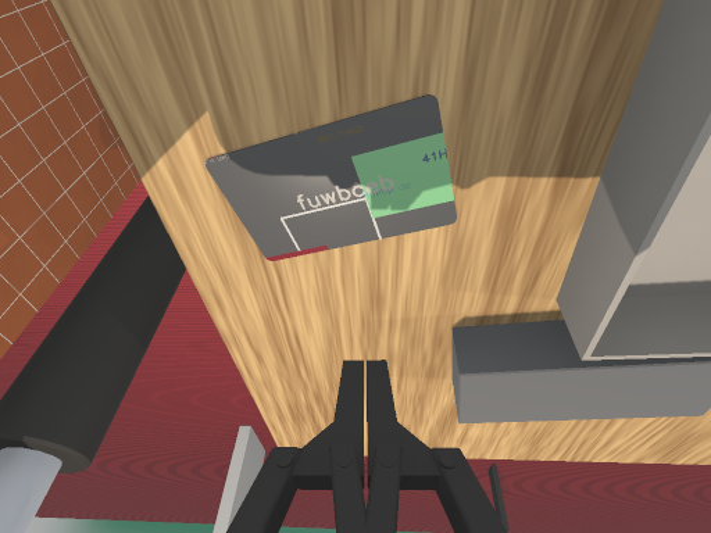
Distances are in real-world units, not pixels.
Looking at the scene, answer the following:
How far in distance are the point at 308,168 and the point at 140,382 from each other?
197.4 centimetres

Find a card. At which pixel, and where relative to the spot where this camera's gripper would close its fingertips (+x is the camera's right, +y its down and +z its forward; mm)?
(342, 181), offset (-8, -65, 21)

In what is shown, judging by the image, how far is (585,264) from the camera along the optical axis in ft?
0.515

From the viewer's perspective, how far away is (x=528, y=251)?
168mm

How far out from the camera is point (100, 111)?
628 mm

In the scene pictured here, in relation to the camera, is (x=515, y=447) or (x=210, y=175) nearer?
(x=210, y=175)

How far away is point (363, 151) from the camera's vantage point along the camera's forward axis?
13.7 cm

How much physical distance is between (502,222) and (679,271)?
0.277 ft

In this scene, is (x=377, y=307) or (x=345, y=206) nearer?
(x=345, y=206)

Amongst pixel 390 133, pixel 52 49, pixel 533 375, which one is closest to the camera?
pixel 390 133

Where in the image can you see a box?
[563, 383]

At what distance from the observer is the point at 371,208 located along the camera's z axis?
0.154 metres

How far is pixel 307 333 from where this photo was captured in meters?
0.219

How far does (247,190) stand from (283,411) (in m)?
0.199

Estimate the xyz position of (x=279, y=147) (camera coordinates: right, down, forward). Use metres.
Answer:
(-0.027, -0.042, 0.137)

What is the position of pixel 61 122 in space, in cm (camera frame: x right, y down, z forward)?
(-41.8, -20.4, 55.1)

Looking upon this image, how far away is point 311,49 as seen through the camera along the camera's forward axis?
0.377ft

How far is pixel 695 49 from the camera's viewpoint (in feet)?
0.307

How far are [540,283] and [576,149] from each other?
2.73 inches
